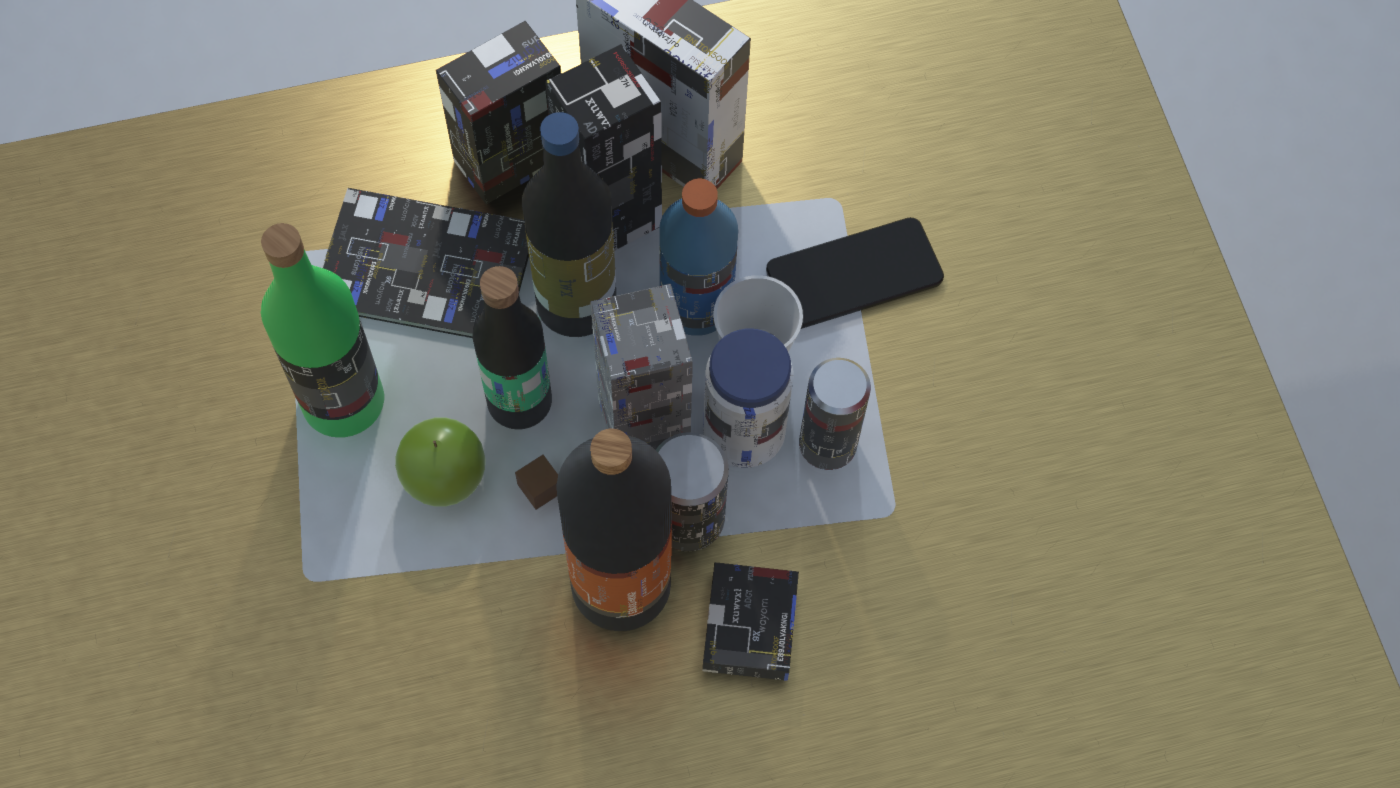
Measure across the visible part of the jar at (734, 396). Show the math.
Actual size ≈ 7.2 cm
Endpoints: (705, 392), (789, 404)
Size in pixels = √((789 - 705)² + (404 - 392)²) = 85 px
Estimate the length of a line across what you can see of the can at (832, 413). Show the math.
Actual size ≈ 5.1 cm
Endpoints: (804, 408), (863, 419)
Size in pixels = √((863 - 804)² + (419 - 408)²) = 60 px
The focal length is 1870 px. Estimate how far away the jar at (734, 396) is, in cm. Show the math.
Distance = focal length × actual size / size in pixels = 1870 × 7.2 / 85 = 158.4 cm
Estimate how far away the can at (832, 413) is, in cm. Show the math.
Distance = focal length × actual size / size in pixels = 1870 × 5.1 / 60 = 158.9 cm
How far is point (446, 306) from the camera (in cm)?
174.5
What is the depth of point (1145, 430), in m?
1.717
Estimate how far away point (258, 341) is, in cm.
174.0
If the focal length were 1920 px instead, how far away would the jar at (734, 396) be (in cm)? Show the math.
Distance = focal length × actual size / size in pixels = 1920 × 7.2 / 85 = 162.6 cm
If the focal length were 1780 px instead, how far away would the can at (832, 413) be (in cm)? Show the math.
Distance = focal length × actual size / size in pixels = 1780 × 5.1 / 60 = 151.3 cm
